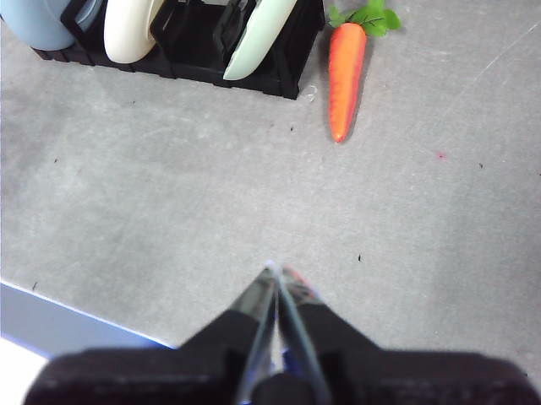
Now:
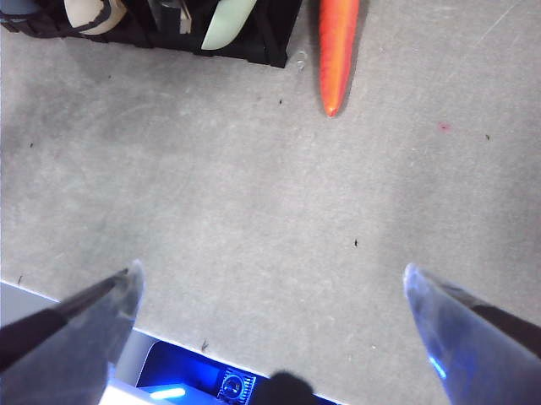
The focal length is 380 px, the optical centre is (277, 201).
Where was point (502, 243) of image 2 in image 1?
[496, 261]
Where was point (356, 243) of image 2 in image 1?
[359, 258]
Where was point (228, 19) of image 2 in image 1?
[250, 53]
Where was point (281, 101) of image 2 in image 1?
[292, 128]
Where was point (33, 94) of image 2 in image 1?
[60, 114]
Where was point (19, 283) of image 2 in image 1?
[33, 289]
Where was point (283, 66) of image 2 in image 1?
[295, 98]
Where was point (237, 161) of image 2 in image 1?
[250, 180]
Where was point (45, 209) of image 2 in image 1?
[64, 220]
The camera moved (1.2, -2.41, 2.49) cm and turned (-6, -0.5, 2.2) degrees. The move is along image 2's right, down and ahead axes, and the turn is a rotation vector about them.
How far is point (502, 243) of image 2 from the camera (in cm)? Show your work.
In image 1: (496, 261)
Lens distortion: small
Corrected for the turn = (496, 261) rotated by (6, 0.5, -2.2) degrees = (500, 213)
Shift in y = 213 − 243 = -30 px
Pixels from centre = 213 − 201 = 12 px
Depth = (focal length × move down − pixels from centre × move ahead) ÷ shift = (380 × (-2.41) − 12 × 2.49) ÷ (-30) = (-915.8 − 29.88) ÷ (-30) = -945.68 ÷ (-30) = 31.5 cm
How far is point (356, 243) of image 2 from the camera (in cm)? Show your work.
In image 1: (359, 258)
Lens distortion: small
Corrected for the turn = (359, 258) rotated by (6, 0.5, -2.2) degrees = (363, 215)
Shift in y = 215 − 243 = -28 px
Pixels from centre = 215 − 201 = 14 px
Depth = (focal length × move down − pixels from centre × move ahead) ÷ shift = (380 × (-2.41) − 14 × 2.49) ÷ (-28) = (-915.8 − 34.86) ÷ (-28) = -950.66 ÷ (-28) = 34.0 cm
